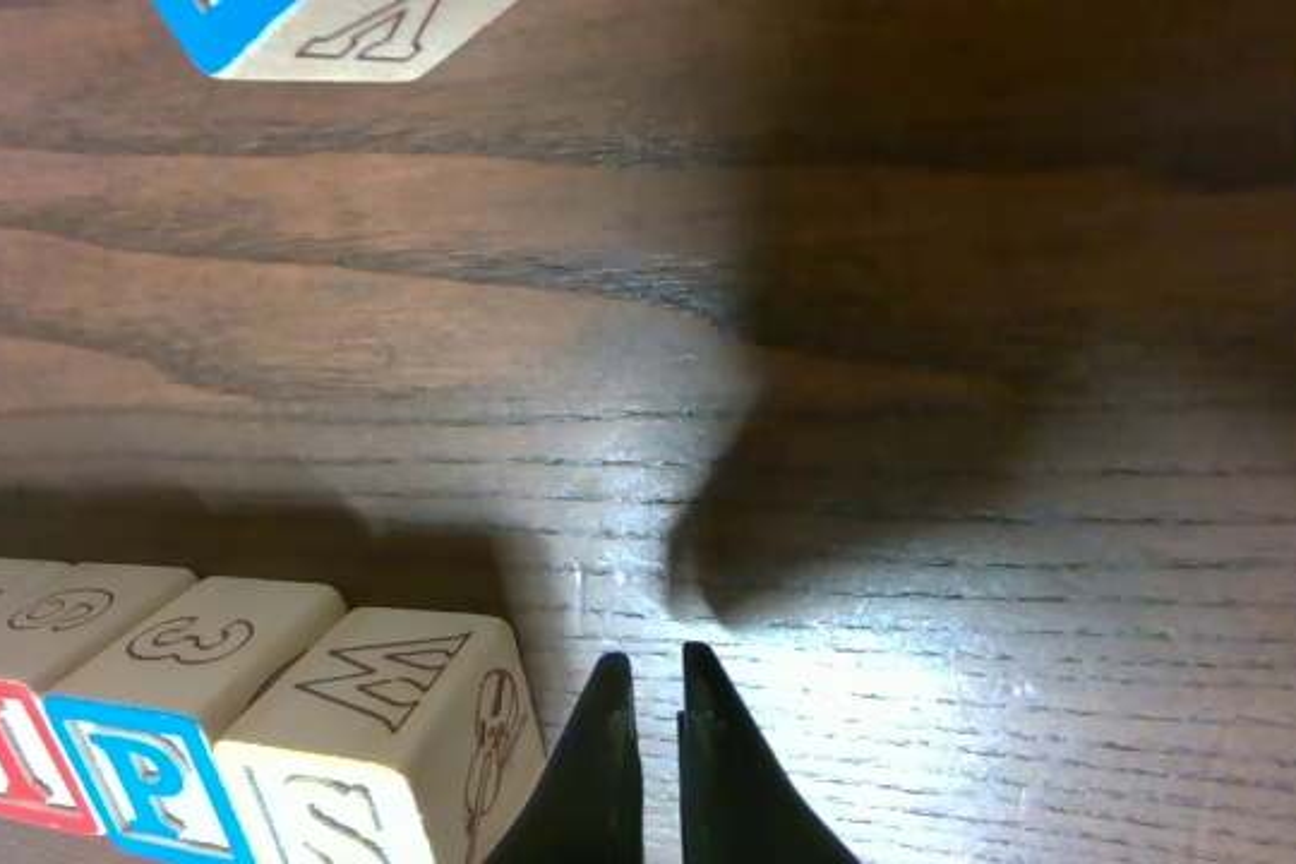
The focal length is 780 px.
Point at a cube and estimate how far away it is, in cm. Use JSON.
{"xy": [382, 757], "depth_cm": 9.2}
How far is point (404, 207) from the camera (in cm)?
9.6
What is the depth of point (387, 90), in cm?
9.1
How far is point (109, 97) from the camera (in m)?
0.103
